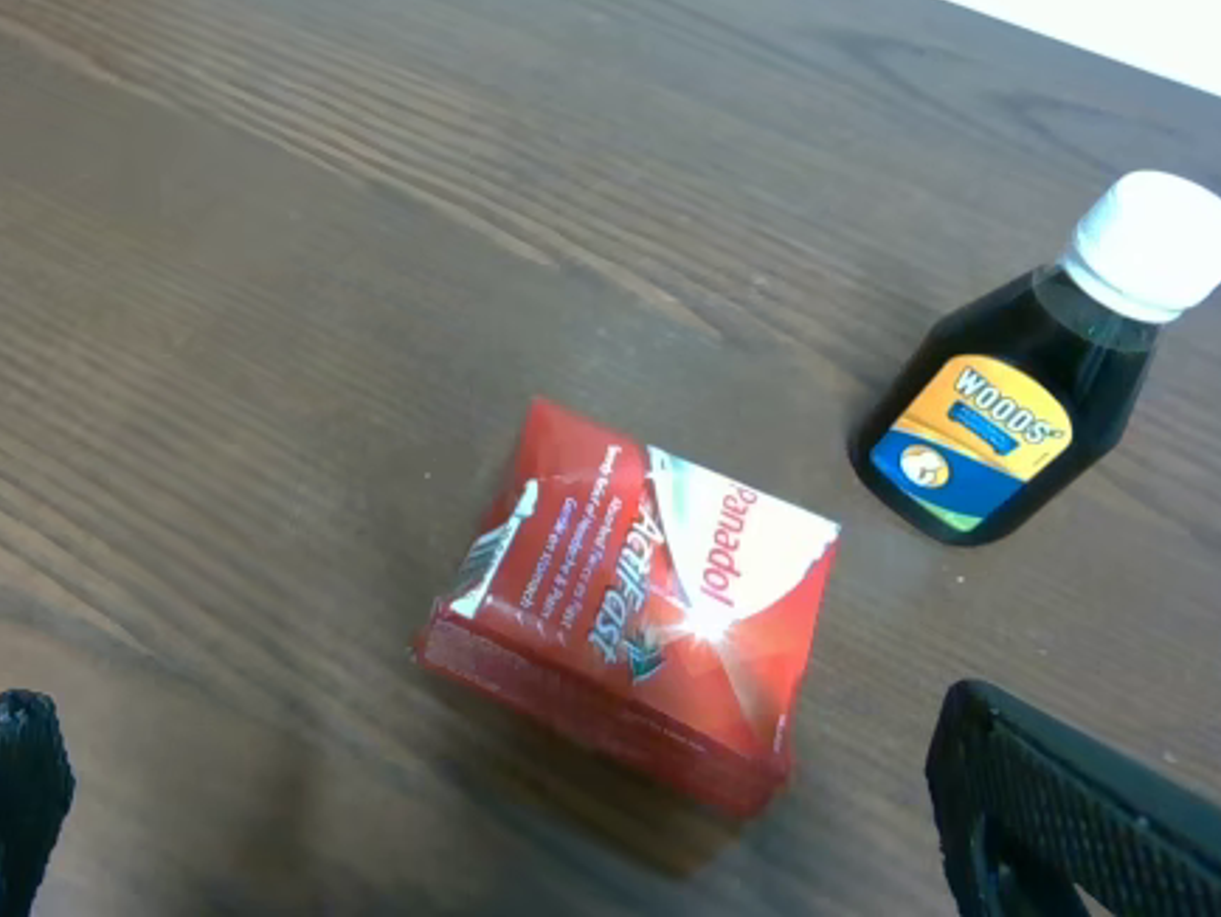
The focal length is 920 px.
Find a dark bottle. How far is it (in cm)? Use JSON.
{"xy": [1005, 409], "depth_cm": 23.2}
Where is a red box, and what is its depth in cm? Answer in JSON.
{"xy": [628, 617], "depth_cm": 20.2}
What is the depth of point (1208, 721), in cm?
24.8
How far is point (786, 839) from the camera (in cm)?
21.1
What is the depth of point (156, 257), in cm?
29.5
